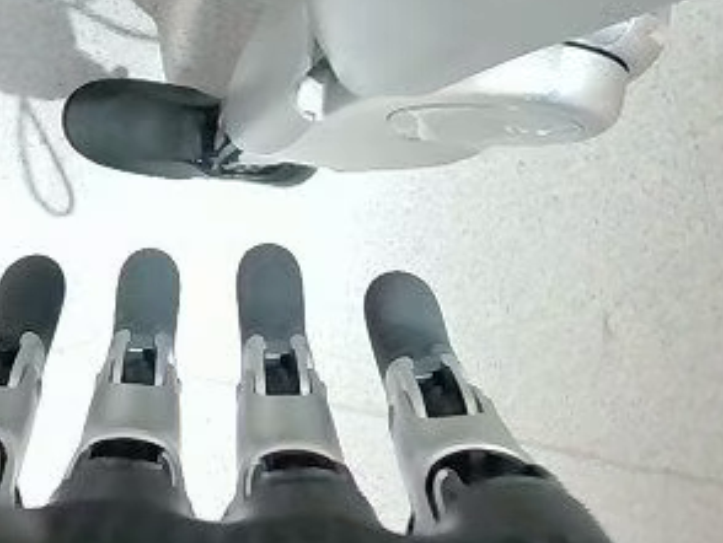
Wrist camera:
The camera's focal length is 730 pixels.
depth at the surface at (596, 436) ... 624 mm
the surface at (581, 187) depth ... 588 mm
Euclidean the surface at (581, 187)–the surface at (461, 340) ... 135 mm
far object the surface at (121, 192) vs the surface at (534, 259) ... the surface at (534, 259)
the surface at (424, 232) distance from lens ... 558 mm
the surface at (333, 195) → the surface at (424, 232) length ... 71 mm
